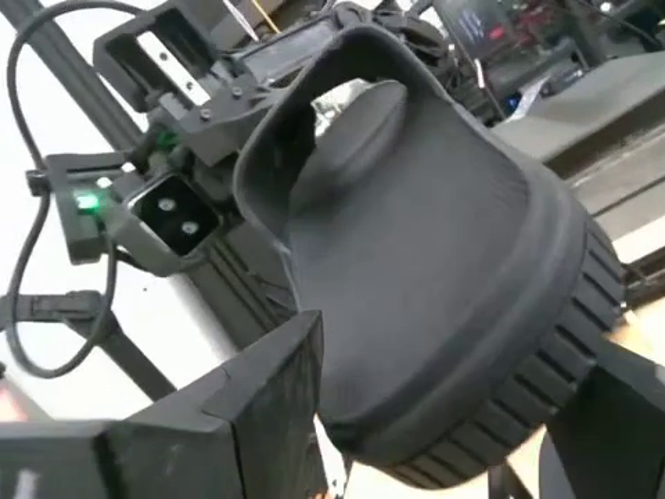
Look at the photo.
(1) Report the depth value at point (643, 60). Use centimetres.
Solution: about 88.9 centimetres
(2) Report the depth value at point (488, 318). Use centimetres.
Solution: about 7.5 centimetres
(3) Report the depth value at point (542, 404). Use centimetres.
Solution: about 7.3 centimetres
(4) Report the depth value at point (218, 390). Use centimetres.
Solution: about 6.9 centimetres
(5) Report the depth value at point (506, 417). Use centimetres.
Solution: about 7.4 centimetres
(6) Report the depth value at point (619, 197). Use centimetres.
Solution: about 251.1 centimetres
